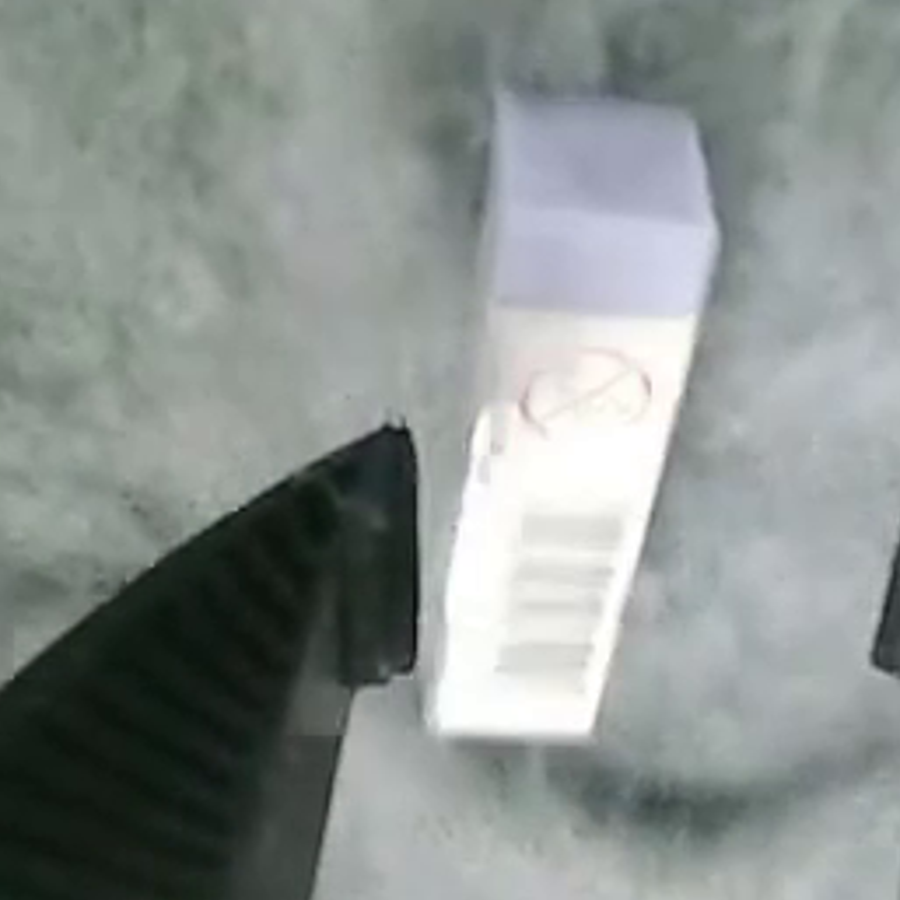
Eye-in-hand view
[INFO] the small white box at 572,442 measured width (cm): 1.4
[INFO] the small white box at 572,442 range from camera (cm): 11.8
